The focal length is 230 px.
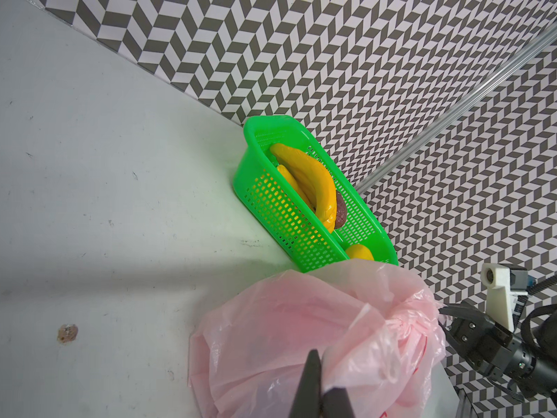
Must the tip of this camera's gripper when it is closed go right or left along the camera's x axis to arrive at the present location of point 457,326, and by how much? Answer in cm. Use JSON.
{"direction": "right", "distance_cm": 24.4}

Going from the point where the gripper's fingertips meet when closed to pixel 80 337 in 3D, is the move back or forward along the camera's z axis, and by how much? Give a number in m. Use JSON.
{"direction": "forward", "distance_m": 0.099}

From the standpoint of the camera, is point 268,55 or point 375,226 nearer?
point 268,55

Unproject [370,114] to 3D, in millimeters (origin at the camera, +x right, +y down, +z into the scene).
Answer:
(270, -251, 657)

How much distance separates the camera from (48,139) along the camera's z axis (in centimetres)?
26.5

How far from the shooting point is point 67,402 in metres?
0.164

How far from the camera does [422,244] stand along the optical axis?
746 mm

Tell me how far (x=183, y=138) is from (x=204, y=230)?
160mm

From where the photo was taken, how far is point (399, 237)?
807mm

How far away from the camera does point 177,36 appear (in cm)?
43.2

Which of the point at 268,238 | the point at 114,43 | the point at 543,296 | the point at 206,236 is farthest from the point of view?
the point at 543,296

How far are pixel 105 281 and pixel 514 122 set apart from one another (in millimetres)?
1000

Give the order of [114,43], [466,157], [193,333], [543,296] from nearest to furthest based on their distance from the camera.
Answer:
[193,333] → [114,43] → [543,296] → [466,157]

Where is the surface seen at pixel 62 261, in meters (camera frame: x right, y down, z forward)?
(-0.167, 0.040, 0.211)

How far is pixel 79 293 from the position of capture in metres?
0.204

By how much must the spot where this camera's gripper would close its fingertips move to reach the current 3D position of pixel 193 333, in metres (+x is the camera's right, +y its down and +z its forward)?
(-0.096, 0.057, 0.146)

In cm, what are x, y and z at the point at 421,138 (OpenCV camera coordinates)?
(51.8, -23.8, 78.6)

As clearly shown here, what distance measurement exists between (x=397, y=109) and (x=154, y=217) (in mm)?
690

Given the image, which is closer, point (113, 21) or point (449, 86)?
point (113, 21)

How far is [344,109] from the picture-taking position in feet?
2.035

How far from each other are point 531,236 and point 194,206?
2.778 feet

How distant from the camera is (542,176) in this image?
55.5 cm

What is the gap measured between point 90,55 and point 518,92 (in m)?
1.020

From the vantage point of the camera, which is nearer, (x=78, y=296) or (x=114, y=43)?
(x=78, y=296)

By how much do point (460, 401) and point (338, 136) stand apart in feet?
2.560

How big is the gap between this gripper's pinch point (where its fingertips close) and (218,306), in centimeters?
20.2

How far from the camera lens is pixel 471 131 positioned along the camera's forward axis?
2.304ft
